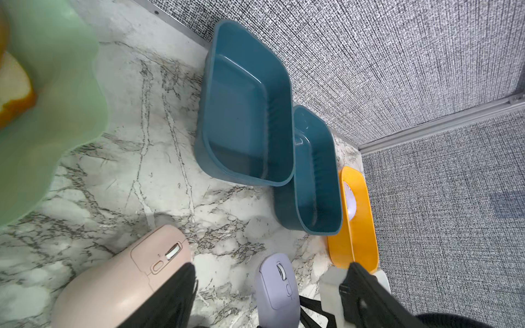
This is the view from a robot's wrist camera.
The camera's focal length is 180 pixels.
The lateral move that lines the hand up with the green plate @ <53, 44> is 18.2 cm to the left.
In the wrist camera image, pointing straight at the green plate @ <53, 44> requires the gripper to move up.
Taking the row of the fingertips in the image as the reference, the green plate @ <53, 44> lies above it.
